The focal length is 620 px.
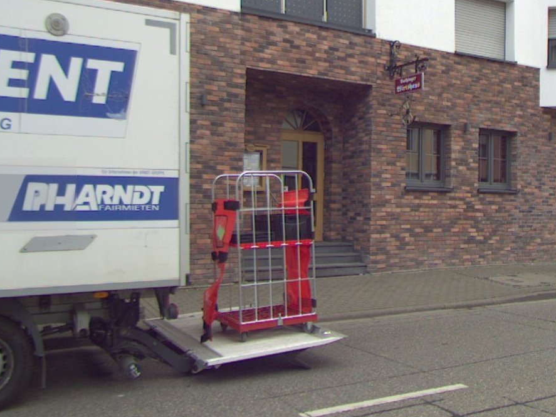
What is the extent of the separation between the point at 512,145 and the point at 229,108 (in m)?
6.71

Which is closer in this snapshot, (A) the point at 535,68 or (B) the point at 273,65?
(B) the point at 273,65

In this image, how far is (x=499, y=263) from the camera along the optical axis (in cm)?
1211

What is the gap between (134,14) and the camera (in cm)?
491

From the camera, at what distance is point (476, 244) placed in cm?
1274

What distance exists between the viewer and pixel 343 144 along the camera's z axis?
12155mm

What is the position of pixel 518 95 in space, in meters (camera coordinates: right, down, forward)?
(5.34, -2.40, 13.23)

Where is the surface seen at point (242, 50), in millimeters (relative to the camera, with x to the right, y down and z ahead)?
(-563, -2501, 10170)

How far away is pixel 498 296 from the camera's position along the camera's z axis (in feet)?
31.6

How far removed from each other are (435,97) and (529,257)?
4.23m

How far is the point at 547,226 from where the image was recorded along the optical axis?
1366 cm

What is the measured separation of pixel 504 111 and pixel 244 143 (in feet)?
19.3

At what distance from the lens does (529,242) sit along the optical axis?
1348 centimetres

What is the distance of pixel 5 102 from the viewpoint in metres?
4.54

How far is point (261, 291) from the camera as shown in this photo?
29.9 ft

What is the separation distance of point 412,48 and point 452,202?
309 cm

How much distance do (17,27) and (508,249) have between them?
36.9 ft

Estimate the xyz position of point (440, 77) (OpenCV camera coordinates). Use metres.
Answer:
(3.29, -2.54, 12.15)

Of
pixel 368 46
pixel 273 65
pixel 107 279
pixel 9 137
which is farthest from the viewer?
pixel 368 46

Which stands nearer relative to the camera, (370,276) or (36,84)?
(36,84)

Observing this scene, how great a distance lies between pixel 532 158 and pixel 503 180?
3.04ft

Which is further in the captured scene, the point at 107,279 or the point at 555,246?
the point at 555,246

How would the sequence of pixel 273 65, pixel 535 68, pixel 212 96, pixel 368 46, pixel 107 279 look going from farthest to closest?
pixel 535 68, pixel 368 46, pixel 273 65, pixel 212 96, pixel 107 279
